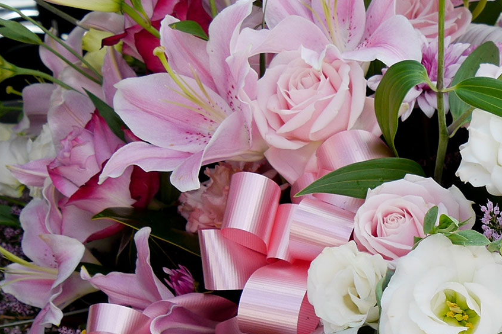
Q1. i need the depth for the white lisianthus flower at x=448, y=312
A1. Depth: 55.8 centimetres.

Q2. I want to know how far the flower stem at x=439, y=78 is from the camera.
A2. Its depth is about 61.9 centimetres.

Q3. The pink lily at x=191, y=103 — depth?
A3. I'd estimate 71.9 centimetres.

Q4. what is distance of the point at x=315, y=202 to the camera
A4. Looks like 67.4 centimetres.

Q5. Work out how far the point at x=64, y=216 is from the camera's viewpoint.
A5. About 76.8 centimetres.

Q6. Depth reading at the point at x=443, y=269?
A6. Looks like 56.1 centimetres.

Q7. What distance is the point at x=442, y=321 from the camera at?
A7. 55.2 centimetres.

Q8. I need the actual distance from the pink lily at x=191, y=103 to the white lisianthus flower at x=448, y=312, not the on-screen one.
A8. Straight line: 25.9 centimetres.

